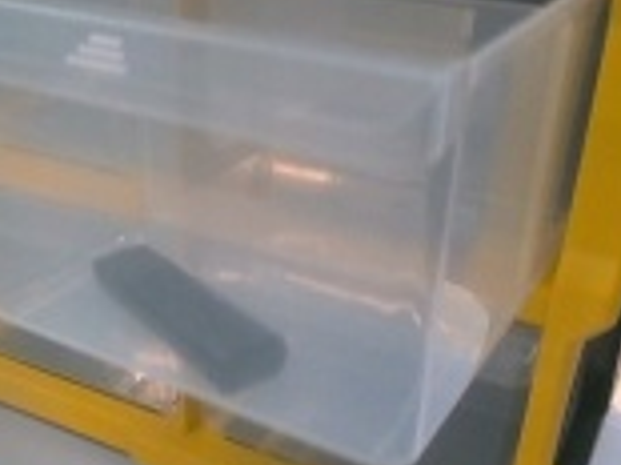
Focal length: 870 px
(1) Estimate the distance between the camera and the small black bar. (in inches) Digits only.
Solution: 7.3
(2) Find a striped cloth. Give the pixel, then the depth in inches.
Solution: No striped cloth in view
(3) the depth at point x=122, y=406, in inches? Digits only.
Solution: 13.0
(4) What is the depth value of the drawer near x=222, y=202, in inches? Digits only.
Solution: 6.9
